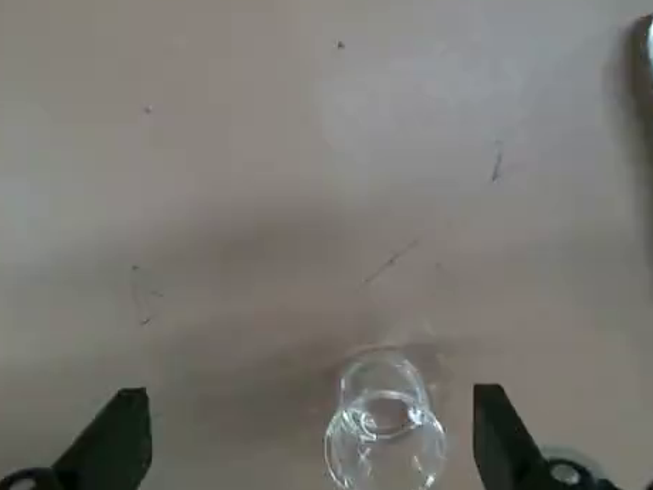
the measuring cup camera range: 29 cm
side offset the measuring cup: right by 3 cm
